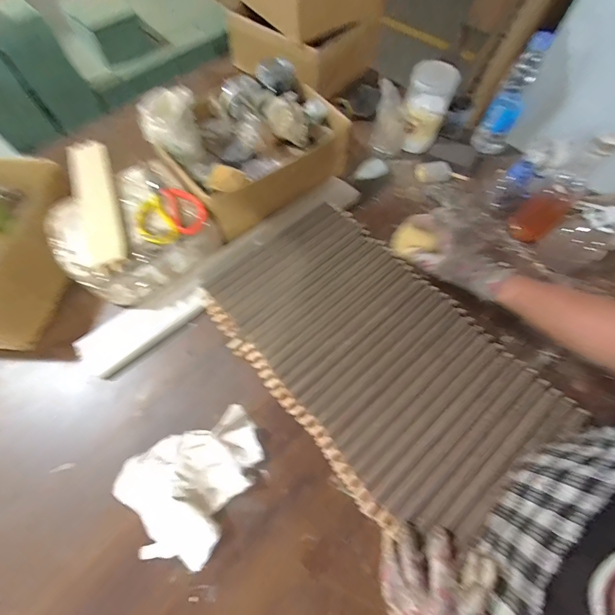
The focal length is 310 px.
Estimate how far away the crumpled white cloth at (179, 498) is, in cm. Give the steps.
Opposite edges: (114, 498), (257, 426)
Real span ~ 21.8 cm
Span in the image = sqrt((257 - 114)**2 + (498 - 426)**2) = 160 px
Depth = focal length * real span / span in the image = 310 * 21.8 / 160 = 42.2 cm
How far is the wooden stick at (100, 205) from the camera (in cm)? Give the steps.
Opposite edges: (85, 140), (111, 271)
Real span ~ 22.4 cm
Span in the image = sqrt((111 - 85)**2 + (271 - 140)**2) = 134 px
Depth = focal length * real span / span in the image = 310 * 22.4 / 134 = 51.8 cm
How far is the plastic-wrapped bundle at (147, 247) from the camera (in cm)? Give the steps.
Opposite edges: (65, 272), (181, 182)
Real span ~ 26.3 cm
Span in the image = sqrt((181 - 65)**2 + (272 - 182)**2) = 147 px
Depth = focal length * real span / span in the image = 310 * 26.3 / 147 = 55.5 cm
